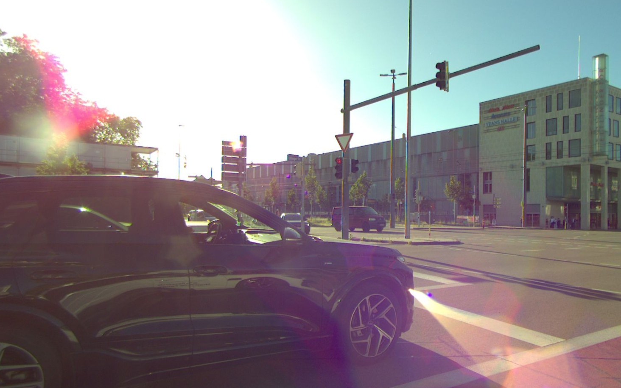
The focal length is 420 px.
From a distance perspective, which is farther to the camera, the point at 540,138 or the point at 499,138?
the point at 499,138

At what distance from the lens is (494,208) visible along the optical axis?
70.0 m

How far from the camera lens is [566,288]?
749 centimetres

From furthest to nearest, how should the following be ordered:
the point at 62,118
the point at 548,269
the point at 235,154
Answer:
the point at 62,118 > the point at 235,154 > the point at 548,269

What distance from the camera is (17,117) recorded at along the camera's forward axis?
5237 centimetres

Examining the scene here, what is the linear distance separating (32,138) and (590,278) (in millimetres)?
47980

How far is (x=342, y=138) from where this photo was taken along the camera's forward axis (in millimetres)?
16319

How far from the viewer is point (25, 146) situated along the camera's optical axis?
42.1 metres

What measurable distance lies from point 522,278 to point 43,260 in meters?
8.50

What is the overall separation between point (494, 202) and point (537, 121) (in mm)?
13734

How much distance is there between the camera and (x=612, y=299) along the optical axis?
6.71m

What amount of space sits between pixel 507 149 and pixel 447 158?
12535 mm

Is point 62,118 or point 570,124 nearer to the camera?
point 62,118

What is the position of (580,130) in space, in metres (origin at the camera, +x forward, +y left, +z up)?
(59.32, -39.08, 8.82)

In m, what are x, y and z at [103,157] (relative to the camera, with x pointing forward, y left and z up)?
(45.40, 21.98, 3.74)

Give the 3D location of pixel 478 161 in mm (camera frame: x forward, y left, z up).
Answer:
(73064, -29668, 5553)

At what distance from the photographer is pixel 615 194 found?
210ft

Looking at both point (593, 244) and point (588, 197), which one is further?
point (588, 197)

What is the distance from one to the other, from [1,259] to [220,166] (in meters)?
30.8

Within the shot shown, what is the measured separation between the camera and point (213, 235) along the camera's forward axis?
4797 millimetres

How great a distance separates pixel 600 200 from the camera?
201 ft

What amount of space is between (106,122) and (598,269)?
72782 mm

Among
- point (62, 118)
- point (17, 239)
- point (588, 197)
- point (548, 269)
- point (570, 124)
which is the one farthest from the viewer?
point (588, 197)
